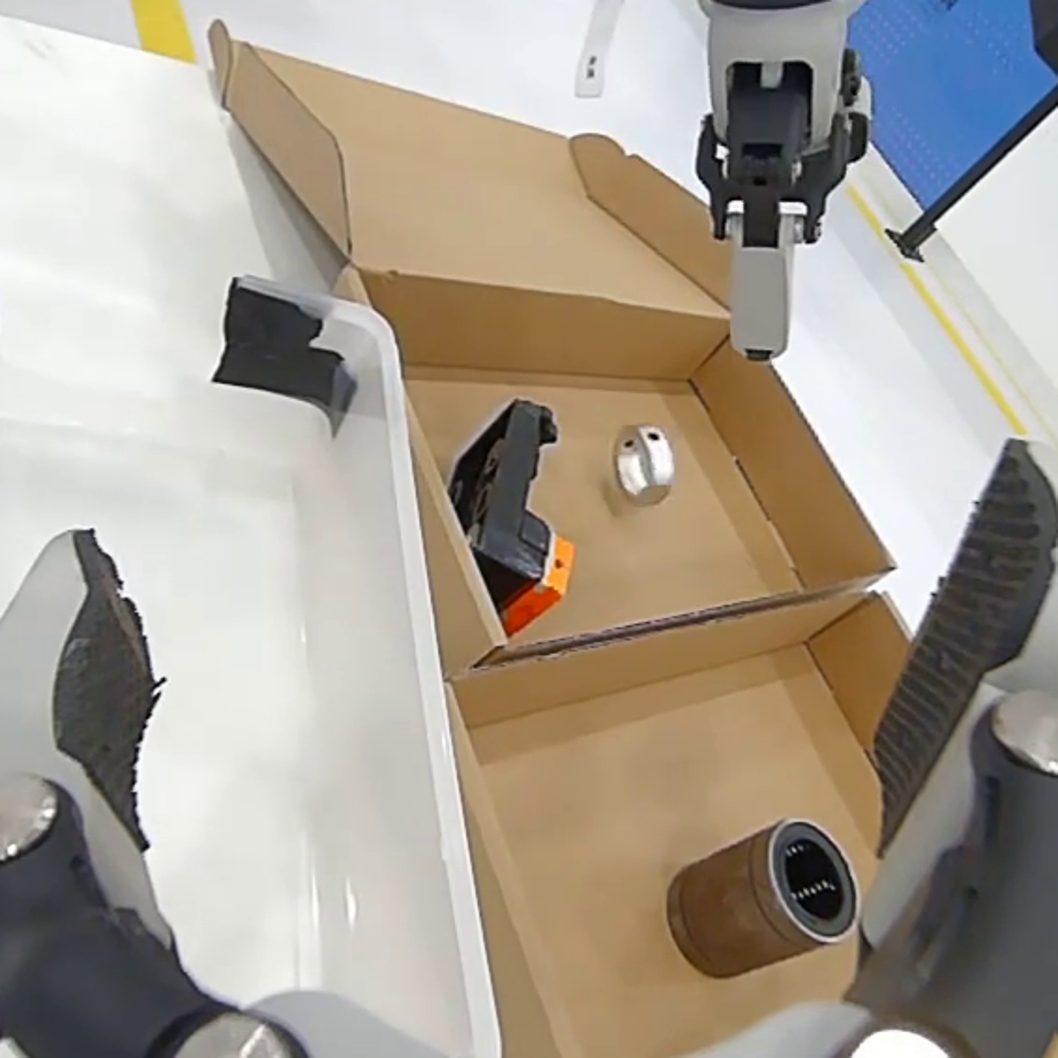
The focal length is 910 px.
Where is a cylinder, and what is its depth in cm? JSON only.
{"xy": [776, 896], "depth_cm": 36.0}
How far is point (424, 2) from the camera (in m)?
2.187
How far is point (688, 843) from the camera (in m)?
0.438
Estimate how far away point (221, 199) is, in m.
0.523
